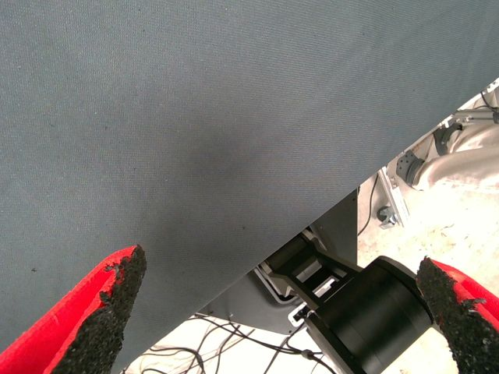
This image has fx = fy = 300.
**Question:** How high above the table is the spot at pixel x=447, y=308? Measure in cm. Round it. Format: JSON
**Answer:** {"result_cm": 11}

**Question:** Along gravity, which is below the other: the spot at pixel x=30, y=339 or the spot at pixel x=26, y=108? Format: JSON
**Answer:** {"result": "spot at pixel x=26, y=108"}

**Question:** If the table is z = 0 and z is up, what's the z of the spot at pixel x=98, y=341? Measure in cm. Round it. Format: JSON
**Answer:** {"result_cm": 9}

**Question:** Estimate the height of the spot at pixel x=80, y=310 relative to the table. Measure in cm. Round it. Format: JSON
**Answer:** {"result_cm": 9}

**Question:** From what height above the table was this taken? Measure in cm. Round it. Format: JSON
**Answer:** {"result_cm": 16}

